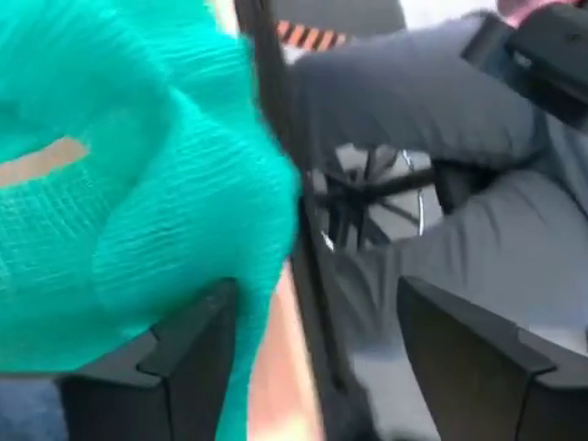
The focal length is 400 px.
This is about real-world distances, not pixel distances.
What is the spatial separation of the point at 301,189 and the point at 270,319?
0.163ft

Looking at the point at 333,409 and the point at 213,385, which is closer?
the point at 213,385

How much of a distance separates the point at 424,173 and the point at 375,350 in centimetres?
53.2

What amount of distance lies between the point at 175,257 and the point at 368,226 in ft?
3.34

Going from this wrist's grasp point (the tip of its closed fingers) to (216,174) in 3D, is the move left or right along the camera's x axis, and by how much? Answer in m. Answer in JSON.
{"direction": "left", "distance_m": 0.026}

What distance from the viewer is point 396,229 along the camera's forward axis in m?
1.15

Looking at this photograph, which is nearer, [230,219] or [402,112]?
[230,219]

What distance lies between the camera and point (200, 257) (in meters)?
0.10

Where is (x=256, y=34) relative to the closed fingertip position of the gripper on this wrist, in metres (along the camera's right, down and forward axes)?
(-0.020, -0.090, 0.041)

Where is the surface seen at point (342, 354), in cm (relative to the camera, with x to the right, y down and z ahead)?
(1.8, 5.0, 14.8)

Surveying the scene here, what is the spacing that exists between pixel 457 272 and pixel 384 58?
27.3 cm

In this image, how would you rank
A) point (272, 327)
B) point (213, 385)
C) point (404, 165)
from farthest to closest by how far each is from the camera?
1. point (404, 165)
2. point (272, 327)
3. point (213, 385)

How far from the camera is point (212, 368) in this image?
78mm

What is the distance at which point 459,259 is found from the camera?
1.532ft

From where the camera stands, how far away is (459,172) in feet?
1.98

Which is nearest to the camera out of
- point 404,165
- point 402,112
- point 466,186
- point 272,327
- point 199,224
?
point 199,224

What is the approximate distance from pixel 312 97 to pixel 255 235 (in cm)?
41.3

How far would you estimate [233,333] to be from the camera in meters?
0.10

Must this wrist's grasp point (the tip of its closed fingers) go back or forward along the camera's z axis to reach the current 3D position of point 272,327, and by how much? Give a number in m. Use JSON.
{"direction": "forward", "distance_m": 0.023}

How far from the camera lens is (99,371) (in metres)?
0.06

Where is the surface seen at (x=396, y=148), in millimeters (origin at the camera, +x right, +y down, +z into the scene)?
(137, -96, 539)

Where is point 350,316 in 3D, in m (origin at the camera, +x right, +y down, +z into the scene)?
(0.065, 0.111, 0.462)

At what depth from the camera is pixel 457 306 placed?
84mm

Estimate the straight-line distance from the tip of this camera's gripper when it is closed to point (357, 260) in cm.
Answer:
39.3

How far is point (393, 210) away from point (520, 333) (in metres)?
1.09

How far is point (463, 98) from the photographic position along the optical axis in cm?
49.6

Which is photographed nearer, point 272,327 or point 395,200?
point 272,327
